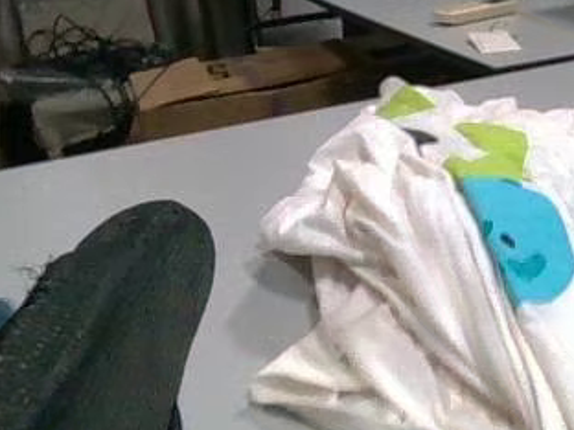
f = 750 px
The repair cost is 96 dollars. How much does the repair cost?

The repair costs 96 dollars.

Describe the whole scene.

A crumpled white piece of clothing with green and blue designs lies on a grey table. A dark, rounded object reaches into view from the lower left. Behind the table there is a cardboard box, a tangle of dark cables and part of another table.

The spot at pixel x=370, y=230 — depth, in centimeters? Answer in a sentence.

The estimated depth of the spot at pixel x=370, y=230 from the camera is 37.4 centimetres.

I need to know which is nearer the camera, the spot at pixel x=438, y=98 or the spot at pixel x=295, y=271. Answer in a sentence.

The nearer to the camera, of the spot at pixel x=438, y=98 and the spot at pixel x=295, y=271, is the spot at pixel x=295, y=271.

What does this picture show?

It shows a rumpled white garment with colourful designs on a grey table, with a dark rounded object at the lower left and clutter in the background.

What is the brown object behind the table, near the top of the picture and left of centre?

It is a cardboard box.

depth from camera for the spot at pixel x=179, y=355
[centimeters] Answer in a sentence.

The spot at pixel x=179, y=355 has a depth from the camera of 9.5 centimetres.

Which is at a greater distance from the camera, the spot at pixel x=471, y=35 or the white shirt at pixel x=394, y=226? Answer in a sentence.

Comparing the white shirt at pixel x=394, y=226 and the spot at pixel x=471, y=35, the more distant object is the spot at pixel x=471, y=35.

